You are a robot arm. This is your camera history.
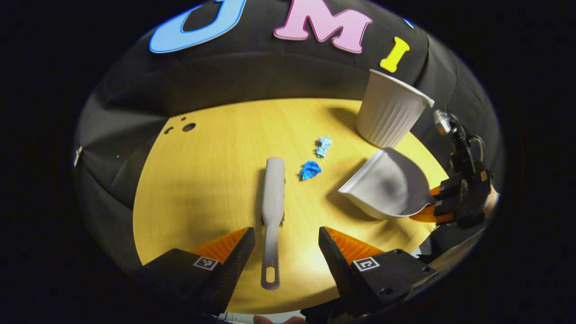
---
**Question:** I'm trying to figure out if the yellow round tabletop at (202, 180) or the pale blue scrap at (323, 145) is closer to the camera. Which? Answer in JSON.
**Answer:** {"estimate": "yellow round tabletop"}

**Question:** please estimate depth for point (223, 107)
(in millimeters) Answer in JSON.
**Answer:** {"estimate_mm": 487}

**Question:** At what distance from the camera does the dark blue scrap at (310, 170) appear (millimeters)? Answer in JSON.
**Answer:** {"estimate_mm": 314}

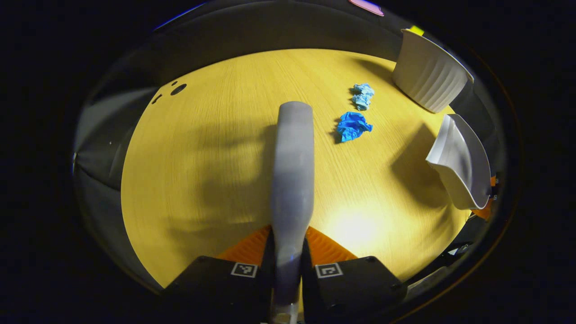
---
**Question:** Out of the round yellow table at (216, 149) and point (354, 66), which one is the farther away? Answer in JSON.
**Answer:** {"estimate": "point (354, 66)"}

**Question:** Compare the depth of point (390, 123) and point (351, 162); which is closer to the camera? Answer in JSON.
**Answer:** {"estimate": "point (351, 162)"}

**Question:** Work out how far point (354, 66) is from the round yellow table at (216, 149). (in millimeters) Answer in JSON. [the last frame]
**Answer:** {"estimate_mm": 400}

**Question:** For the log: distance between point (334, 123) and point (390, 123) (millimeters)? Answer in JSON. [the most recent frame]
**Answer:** {"estimate_mm": 112}

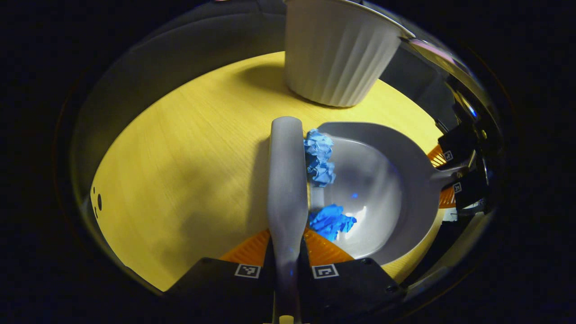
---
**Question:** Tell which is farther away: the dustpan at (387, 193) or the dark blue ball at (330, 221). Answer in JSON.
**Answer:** {"estimate": "dustpan"}

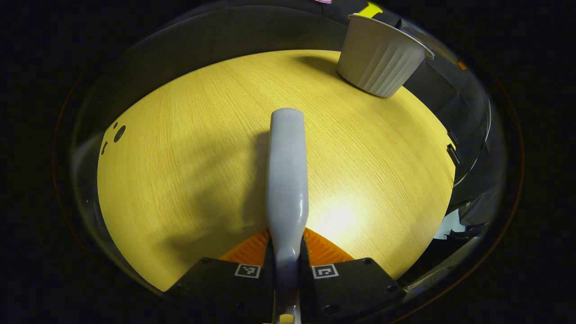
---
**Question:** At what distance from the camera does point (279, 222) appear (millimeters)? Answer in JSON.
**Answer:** {"estimate_mm": 94}

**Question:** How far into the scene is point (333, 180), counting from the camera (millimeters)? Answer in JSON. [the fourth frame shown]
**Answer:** {"estimate_mm": 176}

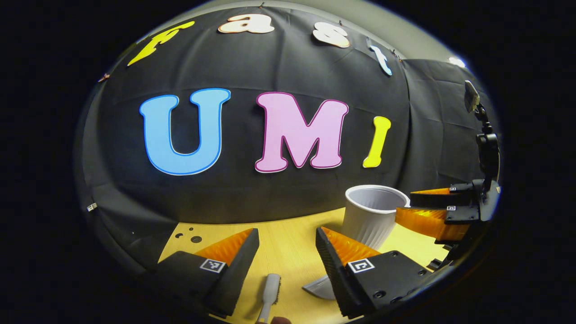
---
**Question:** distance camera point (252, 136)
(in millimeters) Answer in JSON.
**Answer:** {"estimate_mm": 397}

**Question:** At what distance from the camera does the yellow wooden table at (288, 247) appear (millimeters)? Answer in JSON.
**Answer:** {"estimate_mm": 449}

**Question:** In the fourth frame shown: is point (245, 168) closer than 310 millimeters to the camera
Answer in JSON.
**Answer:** {"estimate": true}

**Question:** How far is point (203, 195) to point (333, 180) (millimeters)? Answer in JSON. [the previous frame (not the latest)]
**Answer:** {"estimate_mm": 161}

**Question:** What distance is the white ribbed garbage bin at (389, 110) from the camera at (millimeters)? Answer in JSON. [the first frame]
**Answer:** {"estimate_mm": 295}

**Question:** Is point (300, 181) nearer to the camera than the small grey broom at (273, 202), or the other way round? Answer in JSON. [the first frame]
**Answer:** {"estimate": "small grey broom at (273, 202)"}

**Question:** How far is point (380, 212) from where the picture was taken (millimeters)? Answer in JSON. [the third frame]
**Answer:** {"estimate_mm": 151}

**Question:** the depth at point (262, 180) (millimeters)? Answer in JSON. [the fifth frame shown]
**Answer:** {"estimate_mm": 455}

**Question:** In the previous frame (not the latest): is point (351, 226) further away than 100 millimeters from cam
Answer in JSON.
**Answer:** {"estimate": true}

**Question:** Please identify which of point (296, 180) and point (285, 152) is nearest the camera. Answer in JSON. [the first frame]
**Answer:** {"estimate": "point (296, 180)"}

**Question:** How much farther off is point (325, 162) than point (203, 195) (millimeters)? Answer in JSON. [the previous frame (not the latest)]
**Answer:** {"estimate_mm": 36}

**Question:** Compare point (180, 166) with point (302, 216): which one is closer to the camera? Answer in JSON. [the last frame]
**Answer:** {"estimate": "point (180, 166)"}

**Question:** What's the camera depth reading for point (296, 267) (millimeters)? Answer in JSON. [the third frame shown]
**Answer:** {"estimate_mm": 76}

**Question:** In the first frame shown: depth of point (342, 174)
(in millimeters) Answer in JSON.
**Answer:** {"estimate_mm": 332}

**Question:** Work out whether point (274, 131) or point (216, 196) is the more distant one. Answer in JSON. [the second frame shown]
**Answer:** {"estimate": "point (274, 131)"}

